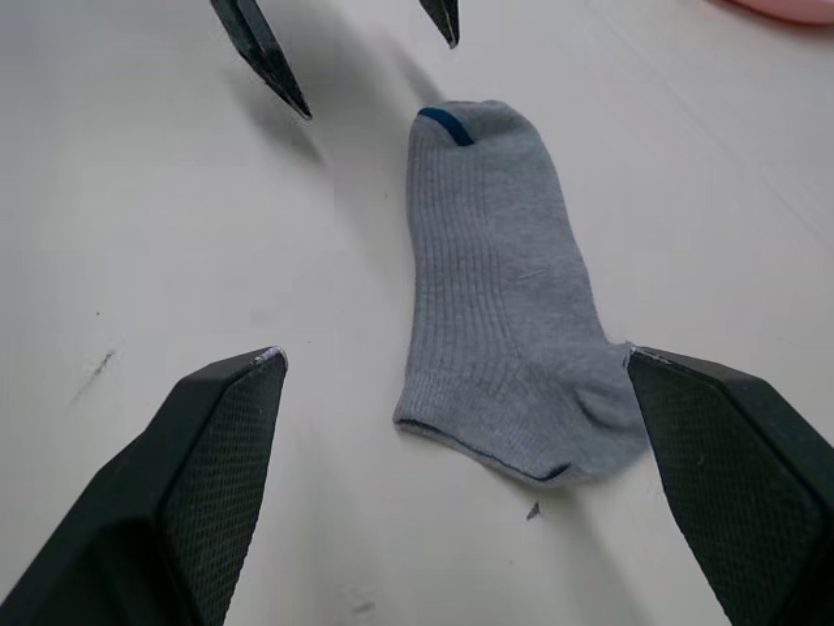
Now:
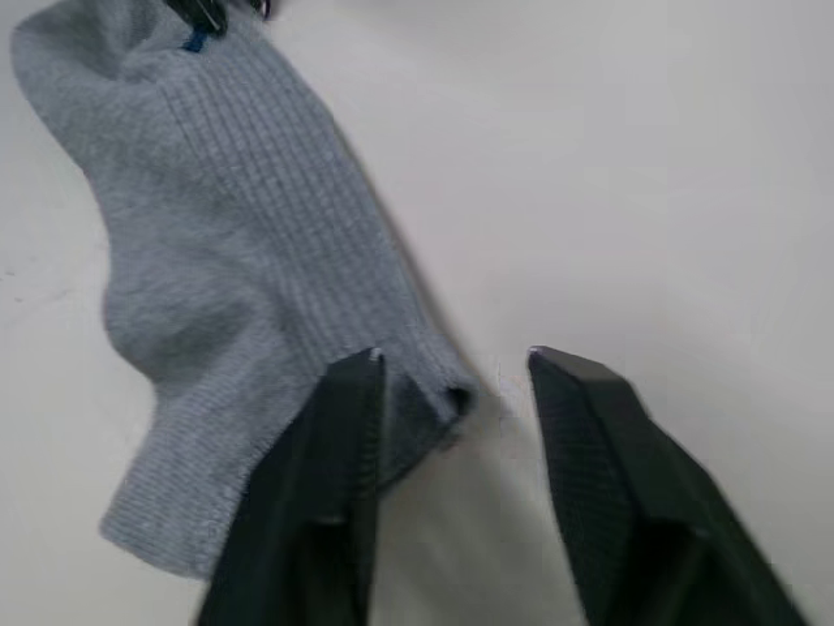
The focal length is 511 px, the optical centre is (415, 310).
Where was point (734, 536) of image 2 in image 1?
on the gripper
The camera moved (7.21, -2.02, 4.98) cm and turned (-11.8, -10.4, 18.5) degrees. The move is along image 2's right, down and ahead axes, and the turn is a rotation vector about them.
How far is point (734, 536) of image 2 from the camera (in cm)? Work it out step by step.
Match in image 1: it moves with the camera, so can't triangulate
Estimated depth: about 6.0 cm
